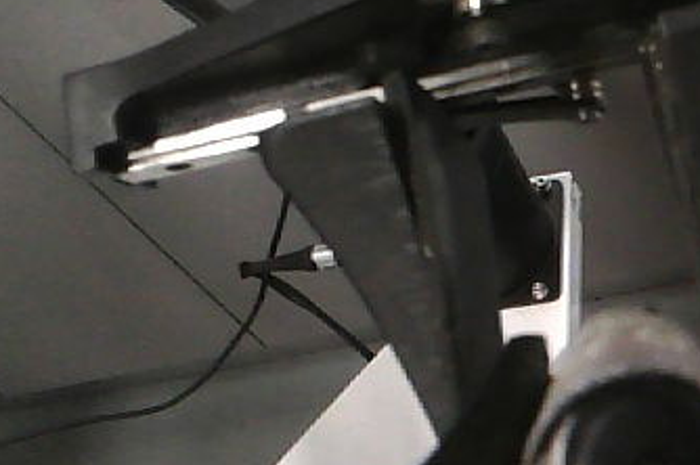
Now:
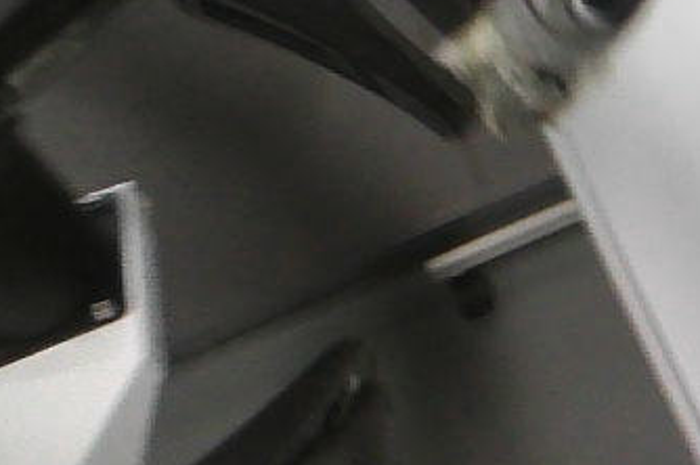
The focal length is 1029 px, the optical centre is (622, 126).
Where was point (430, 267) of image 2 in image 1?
out of view
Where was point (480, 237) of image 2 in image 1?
out of view
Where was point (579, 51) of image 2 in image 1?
moved
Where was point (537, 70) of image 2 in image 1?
moved
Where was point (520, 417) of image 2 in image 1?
out of view
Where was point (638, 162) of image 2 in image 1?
out of view
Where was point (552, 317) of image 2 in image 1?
out of view
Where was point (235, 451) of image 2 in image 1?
on the gripper
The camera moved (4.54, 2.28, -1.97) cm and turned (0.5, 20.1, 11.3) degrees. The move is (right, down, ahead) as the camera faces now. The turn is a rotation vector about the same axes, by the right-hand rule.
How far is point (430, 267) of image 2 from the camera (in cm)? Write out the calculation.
In image 1: out of view, so can't triangulate
Depth by eye ≈ 135.0 cm
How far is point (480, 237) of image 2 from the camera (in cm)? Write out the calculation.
In image 1: out of view, so can't triangulate
Depth by eye ≈ 136.3 cm
